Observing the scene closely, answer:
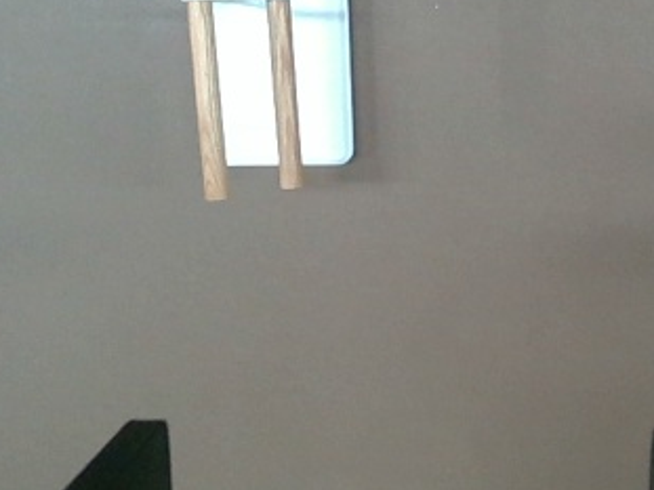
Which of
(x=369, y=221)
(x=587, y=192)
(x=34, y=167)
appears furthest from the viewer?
(x=34, y=167)

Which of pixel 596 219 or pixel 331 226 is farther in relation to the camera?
pixel 331 226

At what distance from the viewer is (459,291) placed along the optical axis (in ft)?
2.06

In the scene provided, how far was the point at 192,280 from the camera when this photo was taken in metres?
0.67

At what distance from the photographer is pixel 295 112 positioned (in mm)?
520

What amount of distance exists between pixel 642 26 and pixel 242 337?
1.273ft

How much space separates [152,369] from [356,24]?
1.050 feet

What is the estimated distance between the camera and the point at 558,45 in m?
0.56

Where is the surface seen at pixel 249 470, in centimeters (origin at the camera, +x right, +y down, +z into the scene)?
(-6.0, 18.1, 70.1)

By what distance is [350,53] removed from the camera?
1.940ft

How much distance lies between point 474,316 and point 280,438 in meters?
0.19

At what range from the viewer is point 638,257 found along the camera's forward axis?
1.944ft

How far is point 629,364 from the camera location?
616mm

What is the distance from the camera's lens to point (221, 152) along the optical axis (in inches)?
19.77

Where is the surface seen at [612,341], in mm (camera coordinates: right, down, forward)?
(221, 76, 613)

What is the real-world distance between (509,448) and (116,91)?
412 millimetres

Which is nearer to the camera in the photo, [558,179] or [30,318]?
[558,179]

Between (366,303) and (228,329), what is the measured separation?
113 millimetres

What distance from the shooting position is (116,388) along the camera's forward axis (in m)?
0.70

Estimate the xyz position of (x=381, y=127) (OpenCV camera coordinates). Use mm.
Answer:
(41, -88, 605)

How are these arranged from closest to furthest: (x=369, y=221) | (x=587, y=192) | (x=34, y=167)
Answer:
(x=587, y=192)
(x=369, y=221)
(x=34, y=167)

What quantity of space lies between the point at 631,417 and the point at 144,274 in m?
0.40

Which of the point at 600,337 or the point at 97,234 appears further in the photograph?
the point at 97,234
